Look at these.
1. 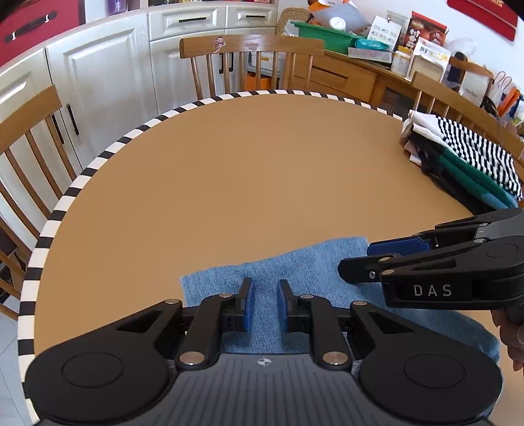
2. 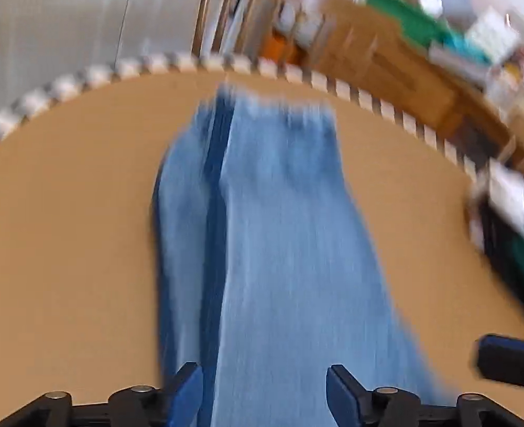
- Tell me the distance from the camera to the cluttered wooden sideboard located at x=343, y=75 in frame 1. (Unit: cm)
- 82.4 cm
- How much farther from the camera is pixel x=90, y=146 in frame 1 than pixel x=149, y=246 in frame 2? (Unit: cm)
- 53.0 cm
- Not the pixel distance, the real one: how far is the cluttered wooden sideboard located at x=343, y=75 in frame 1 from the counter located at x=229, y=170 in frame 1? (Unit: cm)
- 83.9 cm
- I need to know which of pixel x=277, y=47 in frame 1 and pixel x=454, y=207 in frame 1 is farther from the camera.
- pixel x=277, y=47 in frame 1
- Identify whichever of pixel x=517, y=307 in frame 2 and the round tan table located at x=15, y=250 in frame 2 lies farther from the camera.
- pixel x=517, y=307 in frame 2
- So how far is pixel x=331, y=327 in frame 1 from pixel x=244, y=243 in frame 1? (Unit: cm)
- 18.0 cm
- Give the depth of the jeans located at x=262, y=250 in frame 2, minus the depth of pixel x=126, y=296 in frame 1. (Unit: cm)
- 6.7 cm
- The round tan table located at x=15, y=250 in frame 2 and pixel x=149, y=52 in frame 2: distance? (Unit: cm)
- 111.5 cm
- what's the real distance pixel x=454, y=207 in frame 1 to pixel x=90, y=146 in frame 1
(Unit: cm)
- 123.4 cm
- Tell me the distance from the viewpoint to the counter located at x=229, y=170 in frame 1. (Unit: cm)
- 31.8 cm
